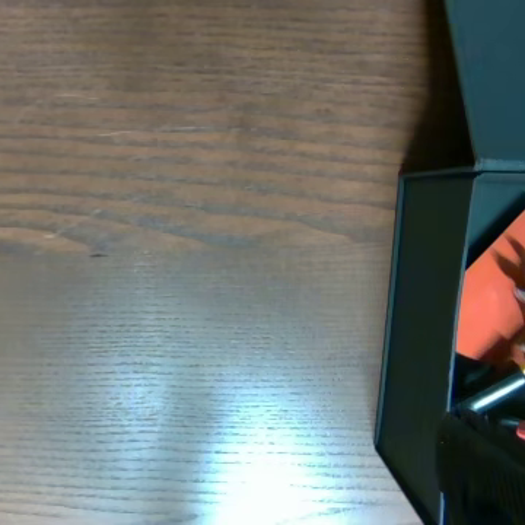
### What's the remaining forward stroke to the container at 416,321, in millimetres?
150 mm

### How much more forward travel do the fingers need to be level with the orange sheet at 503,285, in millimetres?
178 mm

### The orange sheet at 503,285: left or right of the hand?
Right

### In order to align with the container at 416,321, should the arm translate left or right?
Right

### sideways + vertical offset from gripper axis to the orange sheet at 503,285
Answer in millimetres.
Right 178 mm; down 64 mm

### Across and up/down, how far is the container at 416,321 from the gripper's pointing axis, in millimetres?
Right 115 mm; down 72 mm

